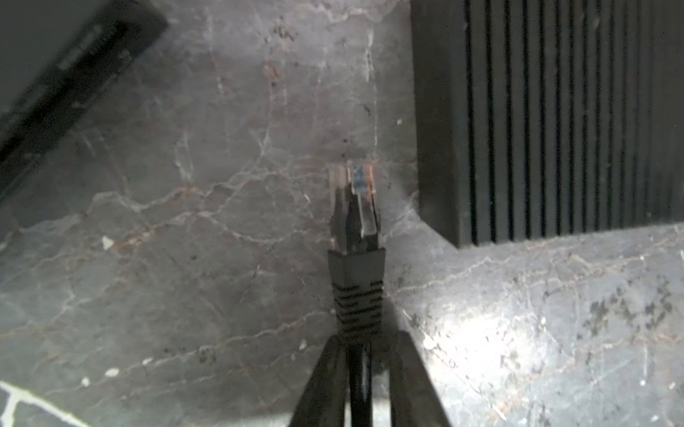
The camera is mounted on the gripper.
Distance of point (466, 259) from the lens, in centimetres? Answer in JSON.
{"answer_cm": 9.8}
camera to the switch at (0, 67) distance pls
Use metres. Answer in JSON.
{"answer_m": 0.062}
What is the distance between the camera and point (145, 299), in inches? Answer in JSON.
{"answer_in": 3.9}
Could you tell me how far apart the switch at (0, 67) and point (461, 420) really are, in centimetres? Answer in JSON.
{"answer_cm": 13.9}
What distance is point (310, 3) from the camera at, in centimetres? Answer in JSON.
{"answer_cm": 8.2}
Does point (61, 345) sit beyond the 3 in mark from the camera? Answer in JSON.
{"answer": true}
